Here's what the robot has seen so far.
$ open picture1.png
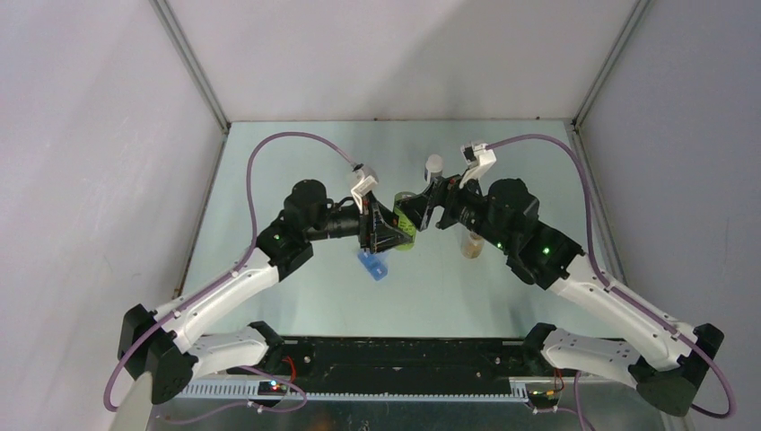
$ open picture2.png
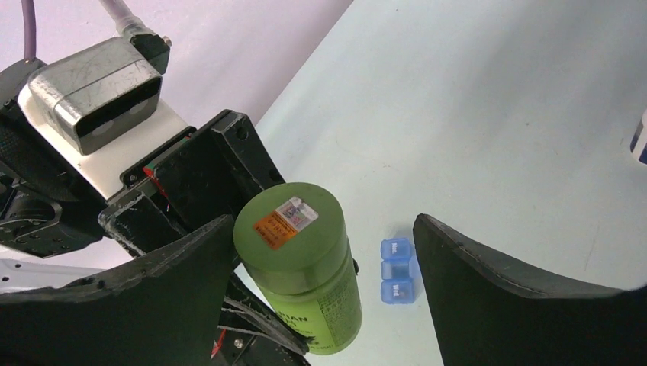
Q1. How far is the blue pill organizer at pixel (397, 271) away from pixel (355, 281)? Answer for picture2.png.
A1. approx. 294 mm

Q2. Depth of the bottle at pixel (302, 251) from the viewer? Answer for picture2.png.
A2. approx. 131 mm

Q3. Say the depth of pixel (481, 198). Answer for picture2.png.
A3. approx. 446 mm

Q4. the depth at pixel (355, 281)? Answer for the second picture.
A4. approx. 165 mm

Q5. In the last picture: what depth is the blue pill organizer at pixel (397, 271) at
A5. approx. 439 mm

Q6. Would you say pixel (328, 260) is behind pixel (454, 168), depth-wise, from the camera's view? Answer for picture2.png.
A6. no

